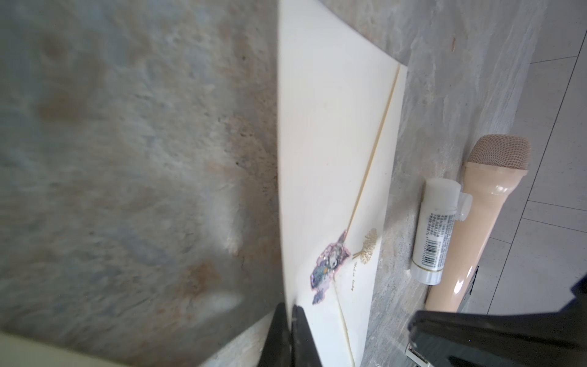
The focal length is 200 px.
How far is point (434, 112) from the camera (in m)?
0.160
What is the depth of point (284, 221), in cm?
8.9
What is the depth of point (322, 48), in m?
0.081
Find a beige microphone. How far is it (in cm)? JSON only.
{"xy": [496, 166], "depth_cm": 20.6}
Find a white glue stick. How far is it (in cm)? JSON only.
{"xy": [443, 208], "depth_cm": 17.0}
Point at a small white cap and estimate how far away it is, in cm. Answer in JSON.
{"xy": [426, 277], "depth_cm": 19.2}
